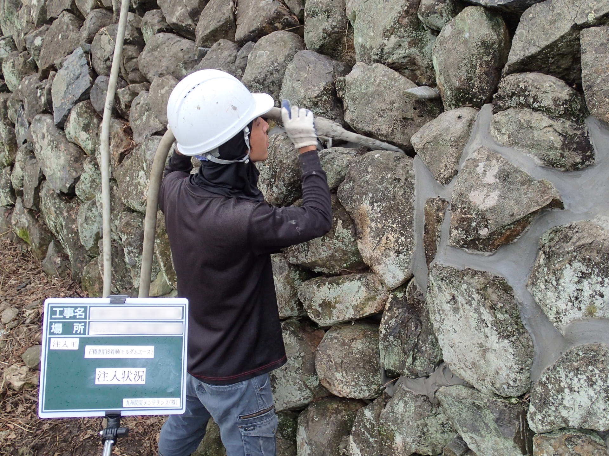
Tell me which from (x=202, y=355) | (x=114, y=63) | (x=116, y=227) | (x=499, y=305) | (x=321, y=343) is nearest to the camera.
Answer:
(x=499, y=305)

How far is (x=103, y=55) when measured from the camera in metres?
3.41

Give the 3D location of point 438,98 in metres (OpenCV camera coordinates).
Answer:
(0.48, -0.47, 1.89)

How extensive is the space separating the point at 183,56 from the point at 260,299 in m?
1.69

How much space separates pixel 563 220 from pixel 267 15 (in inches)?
64.2

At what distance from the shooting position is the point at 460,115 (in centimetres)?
169

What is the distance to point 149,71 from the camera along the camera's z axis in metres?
3.08

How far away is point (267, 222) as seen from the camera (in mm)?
1577

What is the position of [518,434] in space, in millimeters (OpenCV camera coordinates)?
(619, 599, 1521)

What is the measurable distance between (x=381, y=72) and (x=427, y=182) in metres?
0.48

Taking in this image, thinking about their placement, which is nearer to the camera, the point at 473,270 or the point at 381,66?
the point at 473,270

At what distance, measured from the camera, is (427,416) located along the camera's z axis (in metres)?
1.80

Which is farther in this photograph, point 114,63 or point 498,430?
point 114,63

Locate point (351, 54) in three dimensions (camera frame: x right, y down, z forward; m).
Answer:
(0.20, -0.74, 2.25)

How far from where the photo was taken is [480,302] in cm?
156

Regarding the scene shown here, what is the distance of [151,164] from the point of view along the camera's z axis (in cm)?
282

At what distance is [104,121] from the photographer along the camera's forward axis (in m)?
2.71

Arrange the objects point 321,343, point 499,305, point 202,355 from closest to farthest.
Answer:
point 499,305
point 202,355
point 321,343

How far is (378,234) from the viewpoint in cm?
187

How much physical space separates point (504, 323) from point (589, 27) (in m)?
0.83

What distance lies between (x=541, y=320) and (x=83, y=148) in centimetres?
319

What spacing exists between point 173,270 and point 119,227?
59cm

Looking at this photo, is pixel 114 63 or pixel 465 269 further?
pixel 114 63
